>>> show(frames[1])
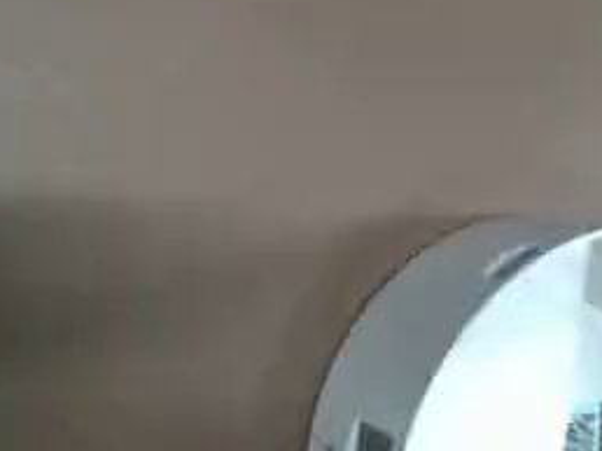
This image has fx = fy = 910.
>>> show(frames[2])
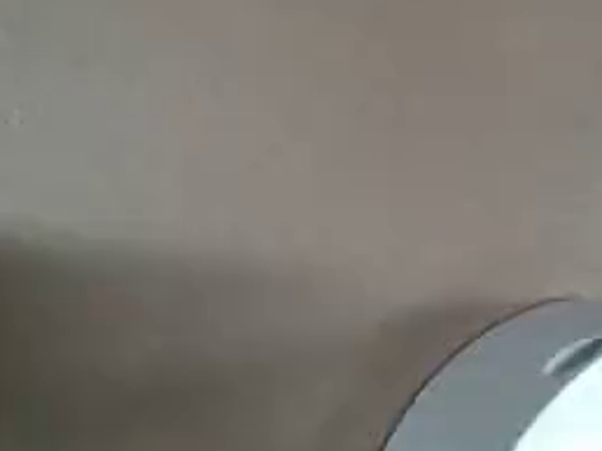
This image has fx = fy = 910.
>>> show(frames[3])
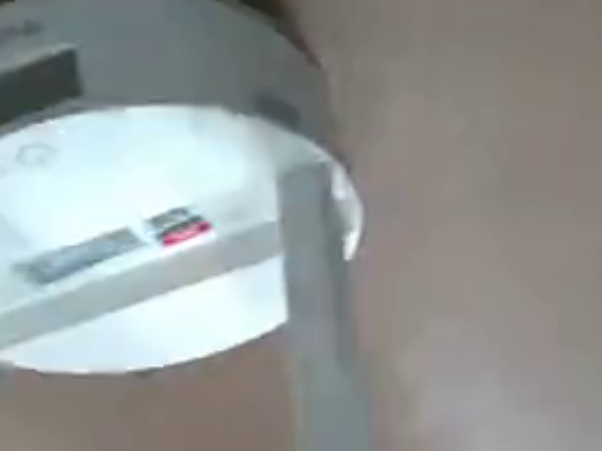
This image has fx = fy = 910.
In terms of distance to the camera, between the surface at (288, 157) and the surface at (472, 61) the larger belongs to the surface at (472, 61).
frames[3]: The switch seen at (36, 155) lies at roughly 19.2cm from the camera.
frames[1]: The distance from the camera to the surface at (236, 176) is 18.5cm.
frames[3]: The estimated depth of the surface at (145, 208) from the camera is 21.5cm.
